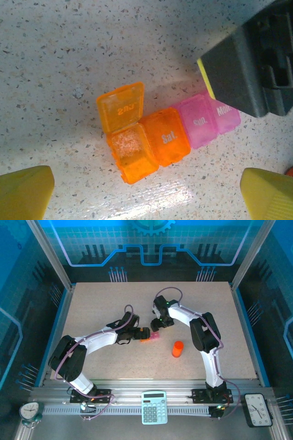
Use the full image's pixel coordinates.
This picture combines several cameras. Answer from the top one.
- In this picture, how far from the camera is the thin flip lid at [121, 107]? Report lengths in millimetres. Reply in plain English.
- 131 millimeters or so.
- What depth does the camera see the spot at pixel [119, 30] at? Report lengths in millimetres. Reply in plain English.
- Around 153 millimeters.
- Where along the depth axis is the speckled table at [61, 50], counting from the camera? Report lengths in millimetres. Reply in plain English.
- Somewhere near 138 millimeters.
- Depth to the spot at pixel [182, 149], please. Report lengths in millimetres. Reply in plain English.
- It's roughly 149 millimeters from the lens.
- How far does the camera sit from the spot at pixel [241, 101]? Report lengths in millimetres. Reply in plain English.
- Approximately 125 millimeters.
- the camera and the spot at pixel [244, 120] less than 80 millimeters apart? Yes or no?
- No
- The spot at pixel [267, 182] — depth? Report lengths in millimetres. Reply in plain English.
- Looks like 74 millimeters.
